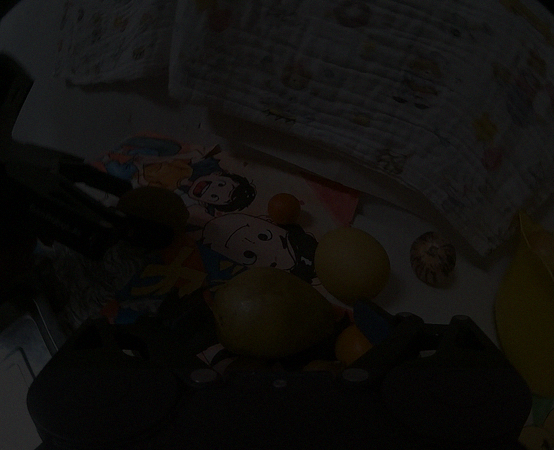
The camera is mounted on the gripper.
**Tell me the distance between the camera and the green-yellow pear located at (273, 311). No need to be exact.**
0.12 m.

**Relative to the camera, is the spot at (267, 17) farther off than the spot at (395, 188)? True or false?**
False.

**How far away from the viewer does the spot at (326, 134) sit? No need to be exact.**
0.25 m.

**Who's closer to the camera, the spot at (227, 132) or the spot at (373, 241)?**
The spot at (373, 241).

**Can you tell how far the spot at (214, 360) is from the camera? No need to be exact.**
0.15 m.

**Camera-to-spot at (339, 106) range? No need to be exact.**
0.23 m.

